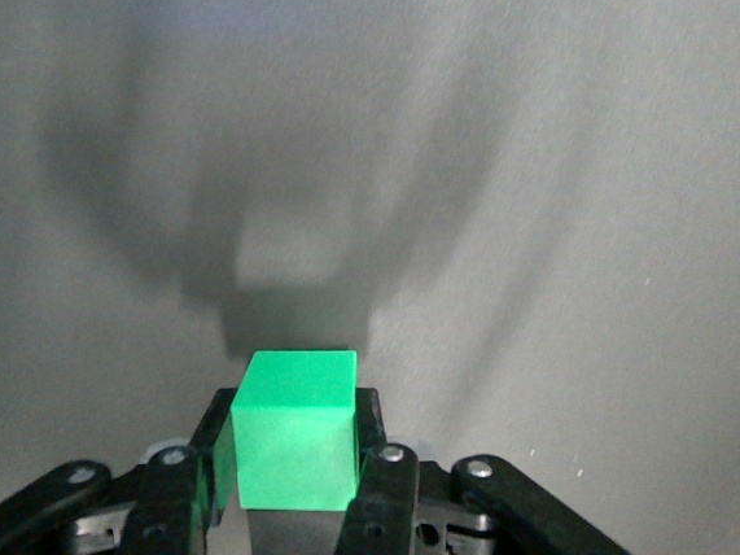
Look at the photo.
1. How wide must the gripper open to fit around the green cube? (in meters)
0.034 metres
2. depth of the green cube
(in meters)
0.140 metres
